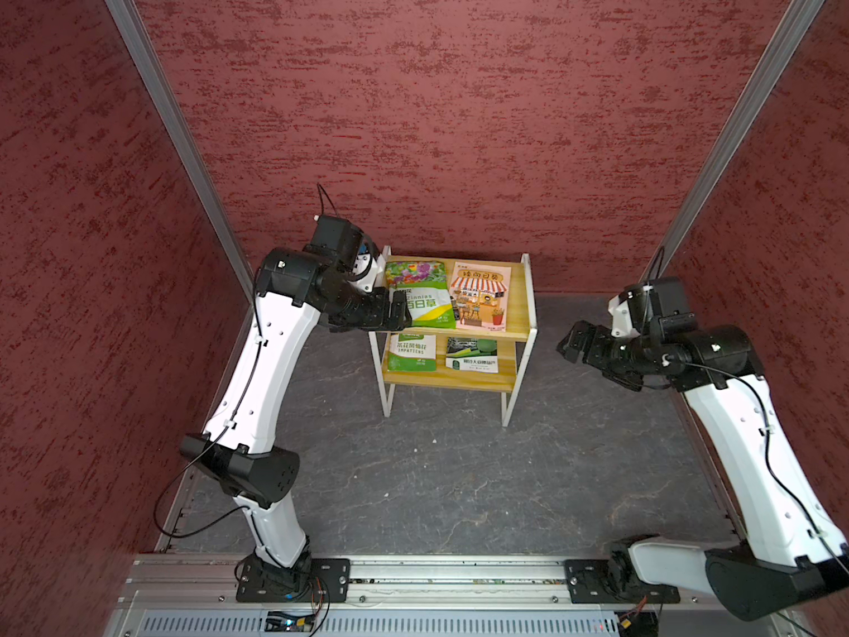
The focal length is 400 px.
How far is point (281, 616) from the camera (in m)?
0.743
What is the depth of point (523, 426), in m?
0.966
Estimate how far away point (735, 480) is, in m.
0.432
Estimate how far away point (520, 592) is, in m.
0.747
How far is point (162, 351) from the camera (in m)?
0.847
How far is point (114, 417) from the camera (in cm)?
72.1
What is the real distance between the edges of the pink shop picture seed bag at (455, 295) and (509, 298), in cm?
10.2
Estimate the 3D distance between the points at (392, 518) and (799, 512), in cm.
65.4
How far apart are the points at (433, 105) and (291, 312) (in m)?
0.608
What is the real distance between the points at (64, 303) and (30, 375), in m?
0.116
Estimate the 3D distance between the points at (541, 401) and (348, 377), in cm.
49.2
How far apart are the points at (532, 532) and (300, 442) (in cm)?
53.9
